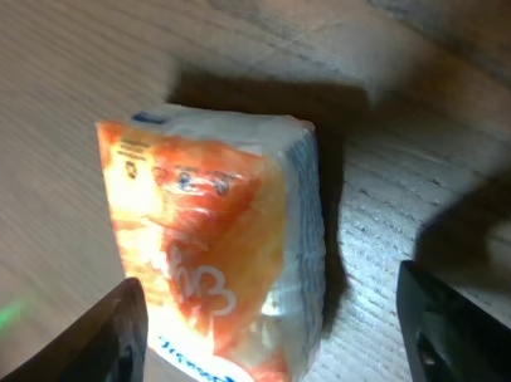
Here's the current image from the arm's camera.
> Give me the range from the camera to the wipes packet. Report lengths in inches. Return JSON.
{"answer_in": 3.2}
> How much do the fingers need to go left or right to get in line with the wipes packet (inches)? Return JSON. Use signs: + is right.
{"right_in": -0.4}
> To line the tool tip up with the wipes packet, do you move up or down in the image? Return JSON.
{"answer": "up"}
